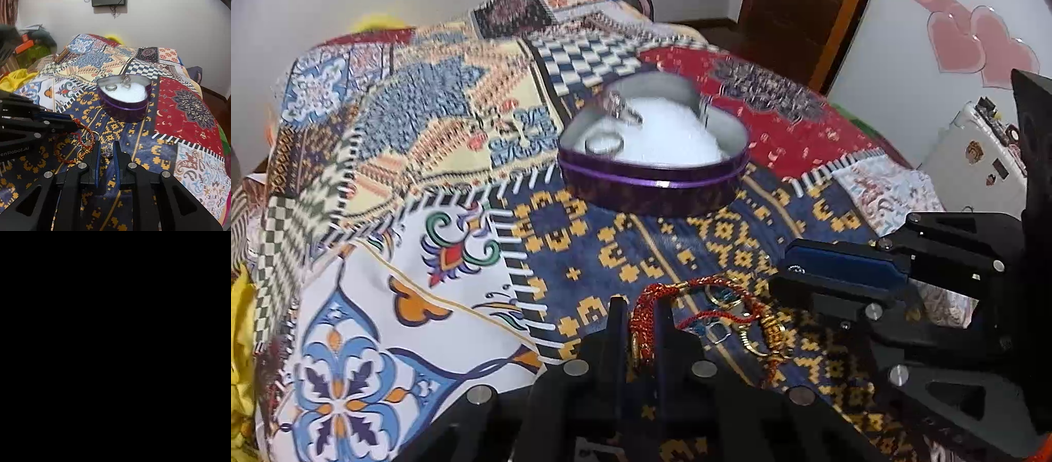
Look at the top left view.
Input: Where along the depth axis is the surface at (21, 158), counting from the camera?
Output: 9.3 cm.
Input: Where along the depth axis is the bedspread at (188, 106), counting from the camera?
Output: 18.1 cm.
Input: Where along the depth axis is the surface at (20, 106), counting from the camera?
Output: 9.7 cm.
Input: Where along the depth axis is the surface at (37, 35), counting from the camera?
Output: 93.2 cm.
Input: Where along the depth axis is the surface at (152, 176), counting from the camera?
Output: 7.0 cm.
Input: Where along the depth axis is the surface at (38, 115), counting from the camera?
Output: 11.0 cm.
